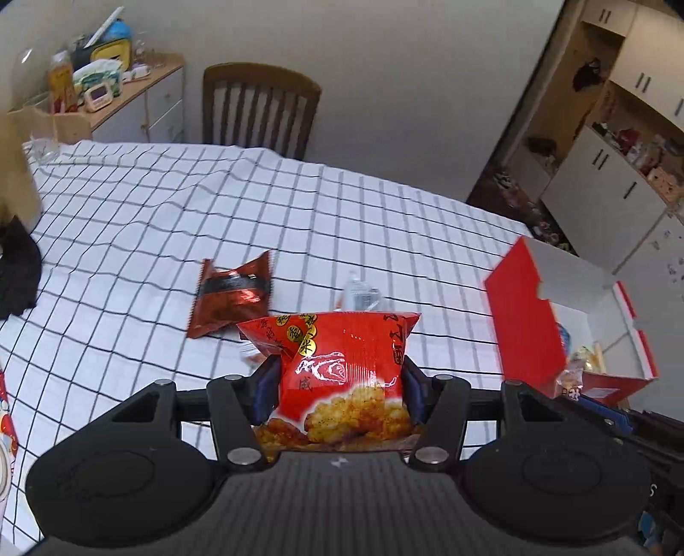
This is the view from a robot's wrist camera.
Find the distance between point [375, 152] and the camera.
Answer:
1.111 meters
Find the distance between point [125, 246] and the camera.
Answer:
0.320 meters
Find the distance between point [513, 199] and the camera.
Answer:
2.155 meters
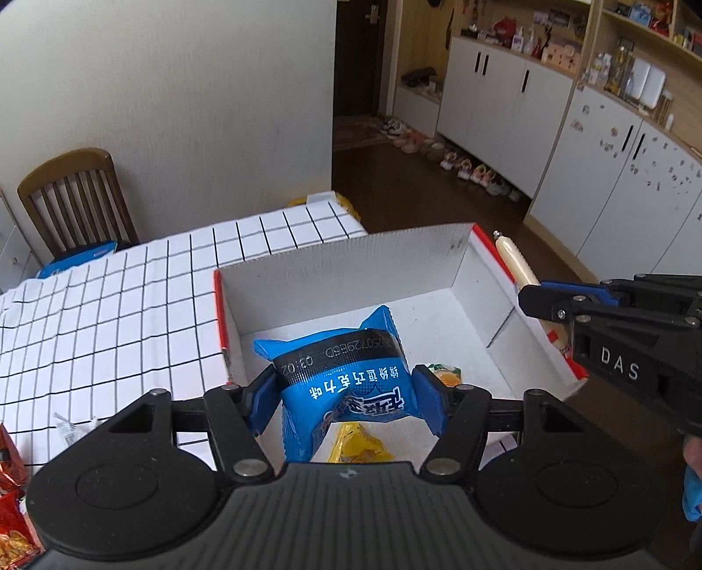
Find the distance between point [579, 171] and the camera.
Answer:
1.180 meters
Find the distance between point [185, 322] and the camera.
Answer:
0.333 meters
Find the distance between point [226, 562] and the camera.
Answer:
0.034 meters
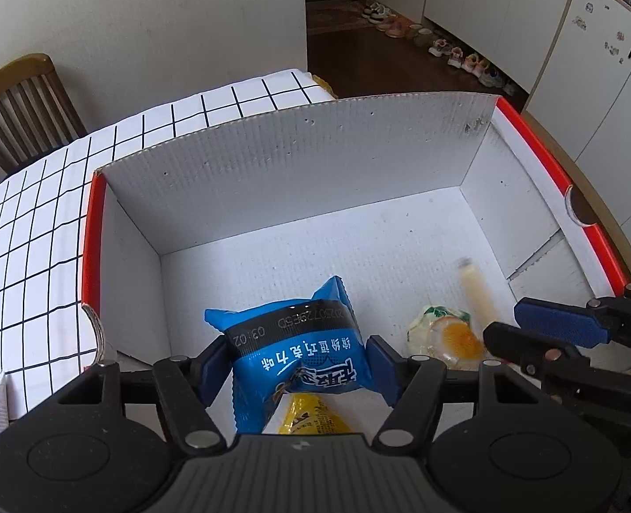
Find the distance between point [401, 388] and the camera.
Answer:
0.093 meters
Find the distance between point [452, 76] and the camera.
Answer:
1.531 meters
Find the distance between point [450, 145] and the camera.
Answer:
0.210 meters
